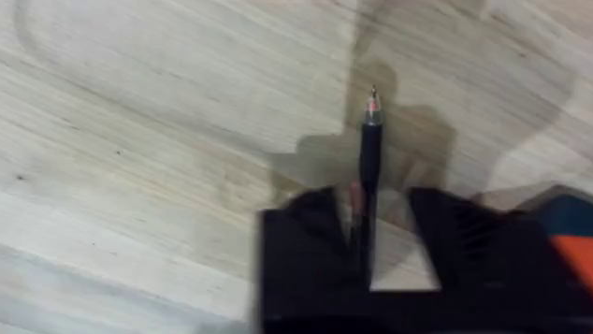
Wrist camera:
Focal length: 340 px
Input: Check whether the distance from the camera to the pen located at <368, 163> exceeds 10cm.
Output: Yes
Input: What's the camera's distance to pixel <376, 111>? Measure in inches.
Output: 7.1in
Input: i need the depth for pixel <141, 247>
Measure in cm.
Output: 23.2cm
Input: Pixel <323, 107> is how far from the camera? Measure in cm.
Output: 18.4cm
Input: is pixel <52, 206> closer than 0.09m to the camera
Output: No
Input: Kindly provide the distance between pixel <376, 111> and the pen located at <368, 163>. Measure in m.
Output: 0.029m
